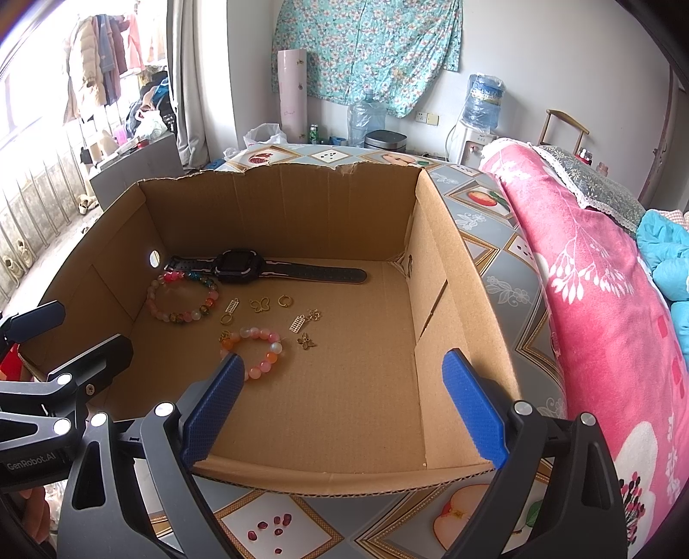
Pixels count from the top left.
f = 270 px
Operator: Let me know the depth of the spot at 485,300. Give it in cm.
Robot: approximately 10.5 cm
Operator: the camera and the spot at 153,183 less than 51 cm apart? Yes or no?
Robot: yes
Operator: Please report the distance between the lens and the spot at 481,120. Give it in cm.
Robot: approximately 130.3 cm
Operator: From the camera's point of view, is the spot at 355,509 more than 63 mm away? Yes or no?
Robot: yes
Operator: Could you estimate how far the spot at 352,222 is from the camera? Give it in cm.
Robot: approximately 24.6 cm
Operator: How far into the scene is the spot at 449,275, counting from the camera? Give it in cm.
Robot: approximately 14.7 cm
